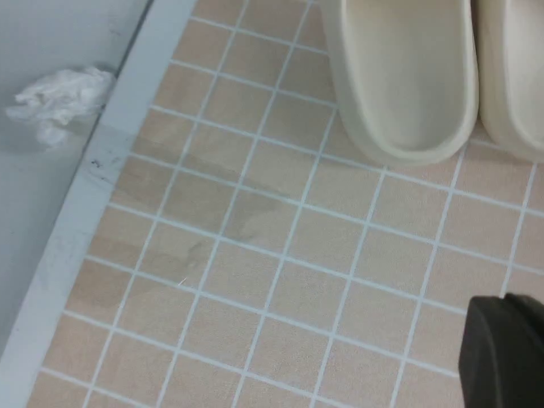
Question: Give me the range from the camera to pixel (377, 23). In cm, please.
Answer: 37.2

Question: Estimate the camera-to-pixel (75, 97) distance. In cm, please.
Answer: 41.2

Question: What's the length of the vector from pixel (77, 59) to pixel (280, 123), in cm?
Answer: 17.8

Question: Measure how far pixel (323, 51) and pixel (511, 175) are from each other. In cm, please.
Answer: 16.5

